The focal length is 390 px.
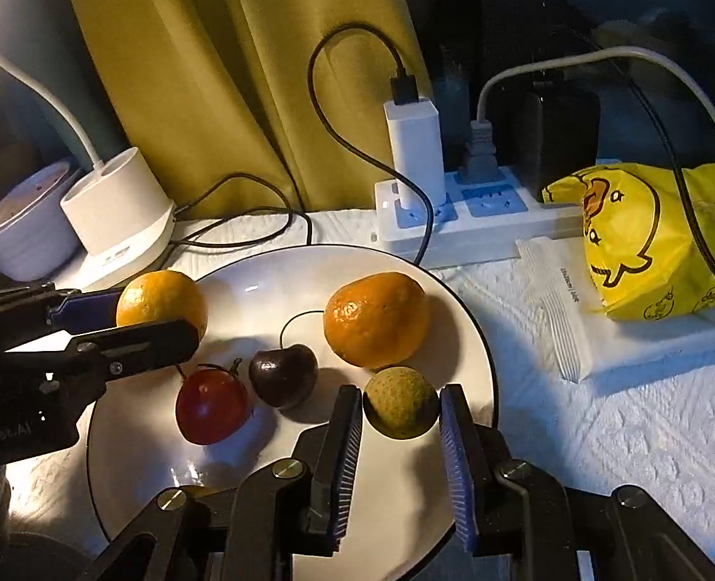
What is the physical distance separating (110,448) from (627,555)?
187mm

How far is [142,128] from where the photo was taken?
27.0cm

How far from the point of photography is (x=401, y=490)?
124mm

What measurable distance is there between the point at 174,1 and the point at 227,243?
0.175 m

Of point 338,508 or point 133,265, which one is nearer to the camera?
point 338,508

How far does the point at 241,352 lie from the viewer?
0.621ft

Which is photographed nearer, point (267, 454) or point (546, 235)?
point (267, 454)

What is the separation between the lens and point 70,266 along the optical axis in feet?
1.029

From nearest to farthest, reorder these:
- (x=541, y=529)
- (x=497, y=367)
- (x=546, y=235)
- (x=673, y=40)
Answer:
(x=541, y=529) → (x=497, y=367) → (x=546, y=235) → (x=673, y=40)

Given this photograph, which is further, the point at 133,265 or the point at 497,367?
the point at 133,265

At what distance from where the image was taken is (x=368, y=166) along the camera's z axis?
256 millimetres

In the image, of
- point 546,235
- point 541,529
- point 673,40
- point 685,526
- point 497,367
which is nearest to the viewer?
point 541,529

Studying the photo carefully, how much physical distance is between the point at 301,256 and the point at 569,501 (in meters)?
0.170

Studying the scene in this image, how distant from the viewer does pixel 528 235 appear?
201mm

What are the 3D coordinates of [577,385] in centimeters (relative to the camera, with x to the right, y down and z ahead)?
(9.4, 4.1, 14.4)

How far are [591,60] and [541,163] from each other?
3.03 inches

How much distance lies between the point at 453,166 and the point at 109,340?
21.7cm

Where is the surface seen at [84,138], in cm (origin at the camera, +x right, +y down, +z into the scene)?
(-23.4, -12.6, 25.0)

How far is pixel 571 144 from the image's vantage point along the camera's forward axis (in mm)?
174

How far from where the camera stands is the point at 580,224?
19.3 cm

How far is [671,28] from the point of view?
0.218 m

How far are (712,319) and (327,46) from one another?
0.251 m

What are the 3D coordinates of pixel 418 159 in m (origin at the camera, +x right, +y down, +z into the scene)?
(0.032, -0.071, 0.201)
